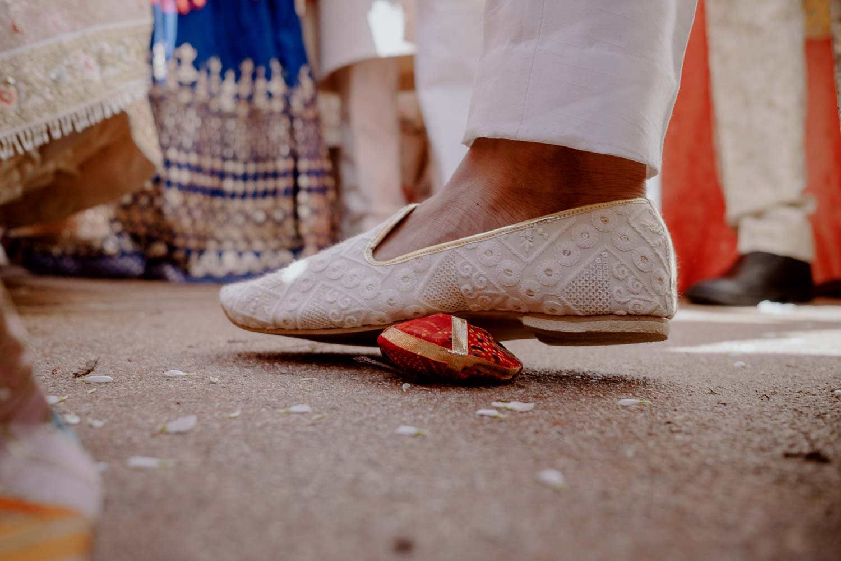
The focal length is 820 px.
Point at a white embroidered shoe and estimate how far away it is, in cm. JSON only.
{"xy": [483, 283], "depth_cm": 54.5}
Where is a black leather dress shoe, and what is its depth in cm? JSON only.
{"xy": [757, 281], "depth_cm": 116.5}
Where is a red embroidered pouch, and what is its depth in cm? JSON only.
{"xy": [447, 349], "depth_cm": 51.1}
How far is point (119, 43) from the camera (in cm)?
78.9
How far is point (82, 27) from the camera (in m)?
0.749
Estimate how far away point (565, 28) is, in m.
0.517
